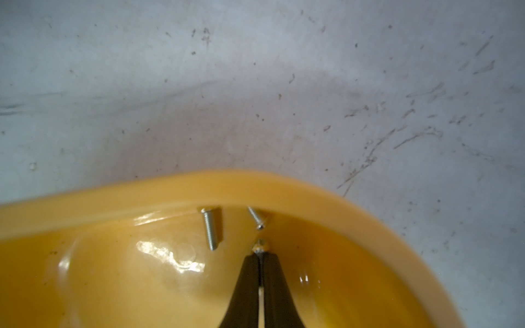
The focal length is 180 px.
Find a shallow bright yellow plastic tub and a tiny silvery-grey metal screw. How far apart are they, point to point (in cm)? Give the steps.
Shallow bright yellow plastic tub: pixel (108, 260), depth ≈ 9.9 cm
Tiny silvery-grey metal screw: pixel (206, 212), depth ≈ 9.6 cm
Difference across the image ≈ 5.9 cm
Depth difference = 9.9 - 9.6 = 0.3 cm
Total distance = √(difference across the image² + depth difference²) = √(5.9² + 0.3²) = 5.9 cm
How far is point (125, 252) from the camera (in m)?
0.10
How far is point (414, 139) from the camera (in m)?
0.10
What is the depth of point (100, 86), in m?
0.10
